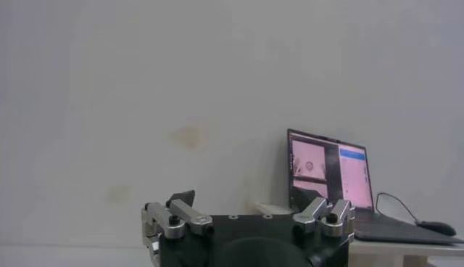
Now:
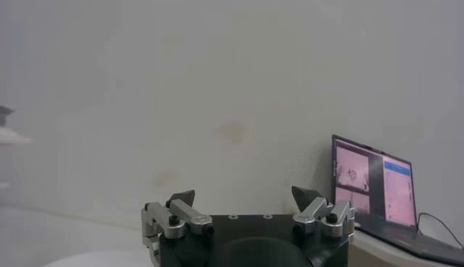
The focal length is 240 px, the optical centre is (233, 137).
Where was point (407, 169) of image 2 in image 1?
[362, 154]
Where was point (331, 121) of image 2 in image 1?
[286, 116]
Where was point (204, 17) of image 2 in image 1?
[145, 24]
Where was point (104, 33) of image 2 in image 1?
[36, 47]
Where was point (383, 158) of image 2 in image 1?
[339, 146]
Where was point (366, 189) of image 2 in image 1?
[323, 178]
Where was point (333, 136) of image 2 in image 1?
[289, 130]
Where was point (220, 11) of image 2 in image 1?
[162, 17]
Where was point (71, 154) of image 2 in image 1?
[12, 178]
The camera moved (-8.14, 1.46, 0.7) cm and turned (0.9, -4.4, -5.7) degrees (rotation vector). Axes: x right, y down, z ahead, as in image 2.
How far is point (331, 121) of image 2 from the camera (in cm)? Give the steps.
In image 1: (286, 116)
Lens distortion: small
Corrected for the turn = (286, 116) rotated by (-0.9, 4.4, 5.7) degrees = (307, 126)
Shift in x = 307 − 331 = -24 px
Pixels from centre = 307 − 233 = 74 px
Depth = (focal length × move right − pixels from centre × move ahead) ÷ shift = (240 × (-8.14) − 74 × 0.7) ÷ (-24) = (-1953.6 − 51.8) ÷ (-24) = -2005.4 ÷ (-24) = 83.6 cm
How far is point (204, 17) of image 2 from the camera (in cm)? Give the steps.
In image 1: (145, 24)
Lens distortion: small
Corrected for the turn = (145, 24) rotated by (-0.9, 4.4, 5.7) degrees = (177, 24)
Shift in x = 177 − 204 = -27 px
Pixels from centre = 177 − 233 = -56 px
Depth = (focal length × move right − pixels from centre × move ahead) ÷ shift = (240 × (-8.14) − (-56) × 0.7) ÷ (-27) = (-1953.6 − (-39.2)) ÷ (-27) = -1914.4 ÷ (-27) = 70.9 cm
